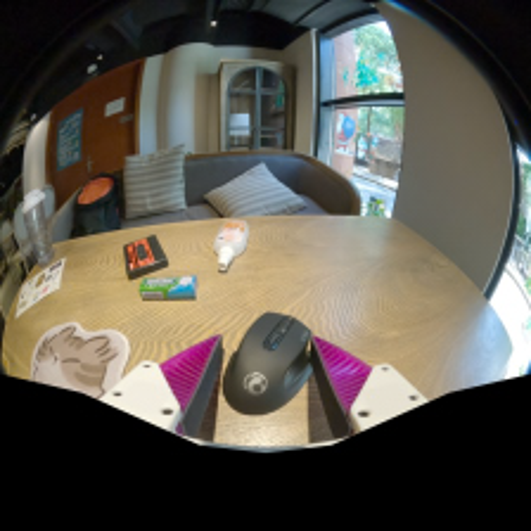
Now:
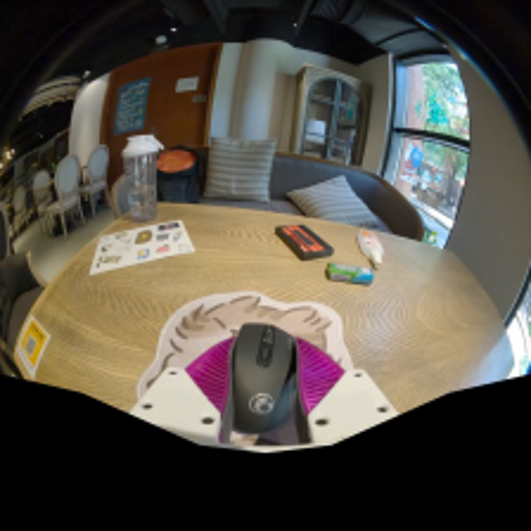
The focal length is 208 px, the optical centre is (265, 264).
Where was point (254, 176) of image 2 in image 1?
[167, 186]
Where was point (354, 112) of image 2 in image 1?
[282, 97]
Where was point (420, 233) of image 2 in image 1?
[356, 206]
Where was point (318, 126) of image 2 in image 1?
[242, 119]
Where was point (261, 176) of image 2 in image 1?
[175, 185]
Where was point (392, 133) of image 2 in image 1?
[320, 108]
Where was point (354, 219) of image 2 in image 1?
[274, 206]
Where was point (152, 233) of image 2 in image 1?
[45, 275]
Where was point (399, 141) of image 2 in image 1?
[329, 114]
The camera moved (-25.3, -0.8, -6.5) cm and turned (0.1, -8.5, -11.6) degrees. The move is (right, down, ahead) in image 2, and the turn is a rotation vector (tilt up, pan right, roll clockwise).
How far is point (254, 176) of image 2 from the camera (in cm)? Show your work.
In image 1: (167, 186)
Lens distortion: too large to triangulate
Estimated depth ≈ 124.1 cm
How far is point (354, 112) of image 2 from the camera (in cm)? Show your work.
In image 1: (282, 97)
Lens distortion: too large to triangulate
Estimated depth ≈ 181.2 cm
